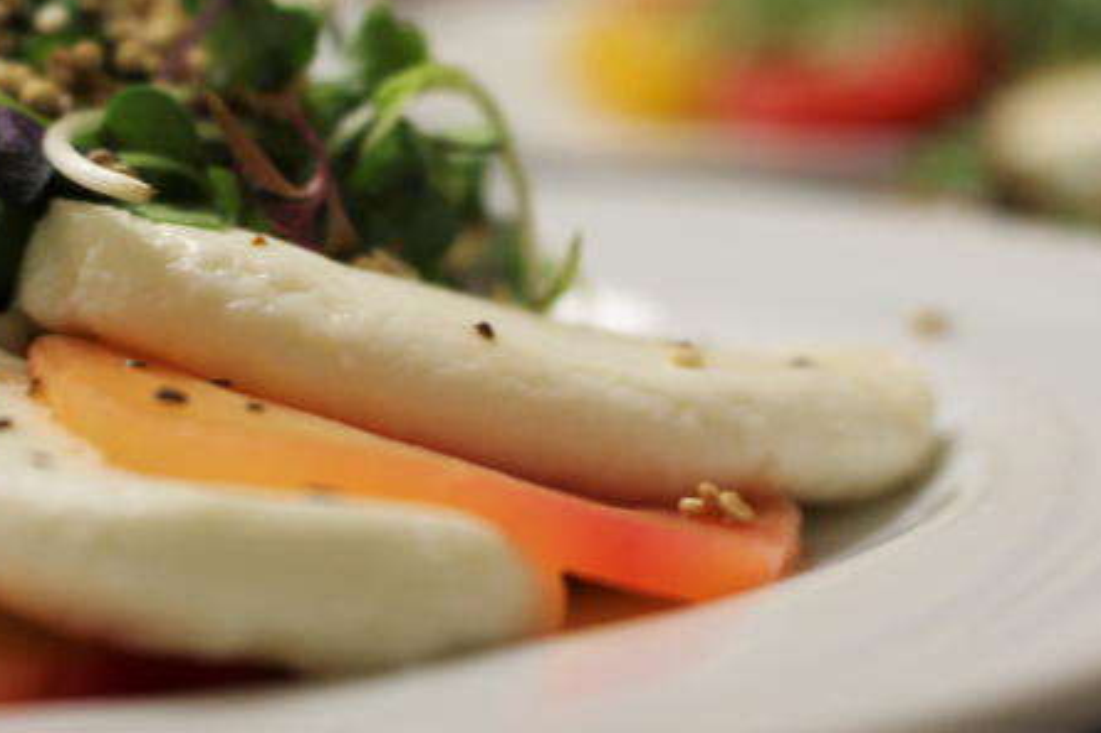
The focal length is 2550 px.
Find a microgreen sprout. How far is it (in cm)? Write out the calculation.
Location: (510, 159)
Opposite edges: (406, 70), (567, 288)
Apparent span = sqrt((567 - 406)^2 + (288 - 70)^2) = 271 px
Physical span ≈ 2.9 cm
Depth = focal length * physical span / apparent span = 2550 * 2.9 / 271 = 27.3 cm
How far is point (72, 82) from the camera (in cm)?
26.6
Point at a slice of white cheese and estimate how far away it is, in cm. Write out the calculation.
Location: (481, 372)
Opposite edges: (28, 268), (926, 461)
Apparent span = sqrt((926 - 28)^2 + (461 - 268)^2) = 919 px
Physical span ≈ 8.8 cm
Depth = focal length * physical span / apparent span = 2550 * 8.8 / 919 = 24.4 cm
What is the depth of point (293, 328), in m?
0.241
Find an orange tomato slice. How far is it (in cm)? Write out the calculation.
Location: (392, 469)
Opposite edges: (35, 387), (778, 573)
Apparent span = sqrt((778 - 35)^2 + (573 - 387)^2) = 766 px
Physical span ≈ 7.0 cm
Depth = focal length * physical span / apparent span = 2550 * 7.0 / 766 = 23.3 cm
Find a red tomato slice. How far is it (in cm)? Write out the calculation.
Location: (862, 82)
Opposite edges: (713, 105), (988, 63)
Apparent span = sqrt((988 - 713)^2 + (105 - 63)^2) = 278 px
Physical span ≈ 5.6 cm
Depth = focal length * physical span / apparent span = 2550 * 5.6 / 278 = 51.4 cm
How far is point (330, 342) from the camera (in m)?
0.241
